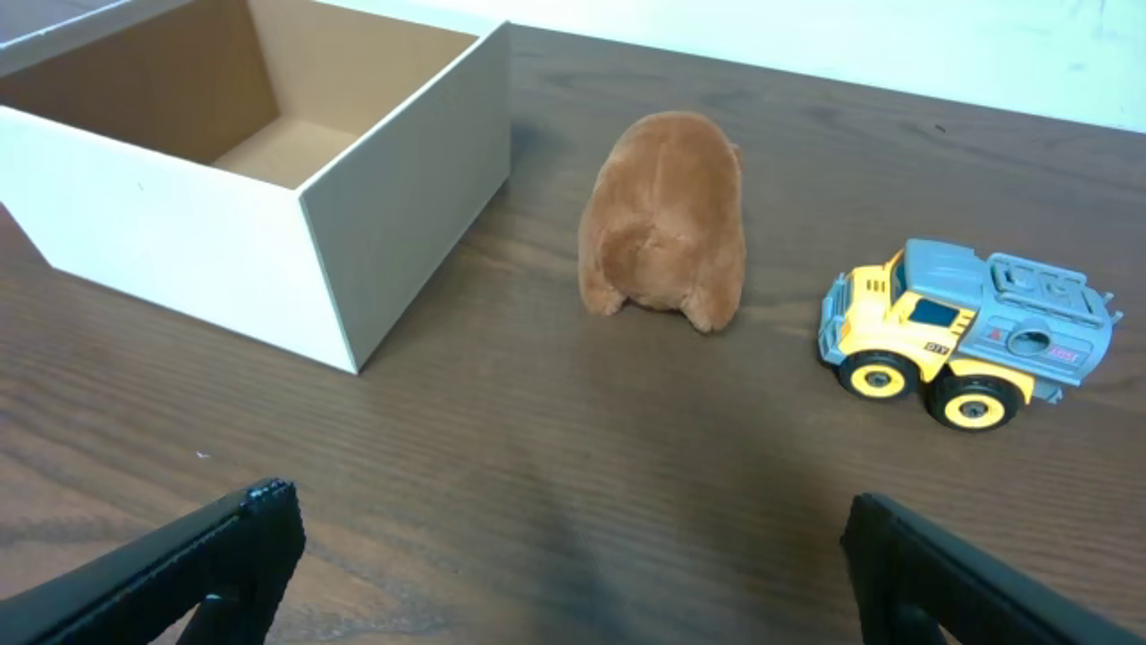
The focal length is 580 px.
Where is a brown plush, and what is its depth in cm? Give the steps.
Pixel: (667, 219)
Opposite edges: (662, 111), (662, 310)
Span in the image = 310 - 111 = 199 px
Physical span ≈ 9.8 cm
Distance from the camera = focal length * physical span / span in the image = 580 * 9.8 / 199 = 28.6 cm
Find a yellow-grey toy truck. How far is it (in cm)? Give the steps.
Pixel: (969, 330)
Opposite edges: (945, 423), (983, 259)
Span in the image = sqrt((983 - 945)^2 + (423 - 259)^2) = 168 px
Physical span ≈ 7.6 cm
Distance from the camera = focal length * physical span / span in the image = 580 * 7.6 / 168 = 26.2 cm
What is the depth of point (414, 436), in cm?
25.3
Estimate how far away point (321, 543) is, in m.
0.218
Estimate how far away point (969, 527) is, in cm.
24.1
